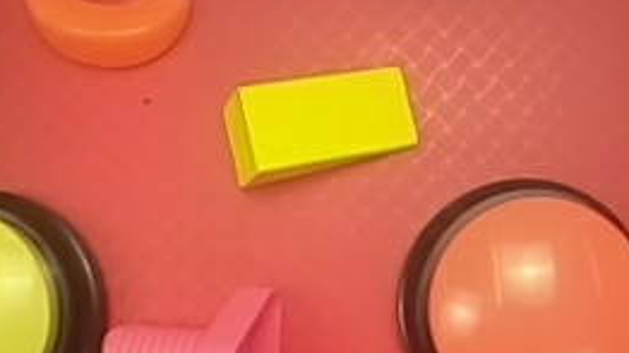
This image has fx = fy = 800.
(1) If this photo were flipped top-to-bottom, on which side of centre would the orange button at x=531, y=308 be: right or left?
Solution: Right.
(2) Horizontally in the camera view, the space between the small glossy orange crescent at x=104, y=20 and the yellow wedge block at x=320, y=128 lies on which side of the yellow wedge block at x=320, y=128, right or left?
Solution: Left.
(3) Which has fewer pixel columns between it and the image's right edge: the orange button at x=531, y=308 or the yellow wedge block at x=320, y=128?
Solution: The orange button.
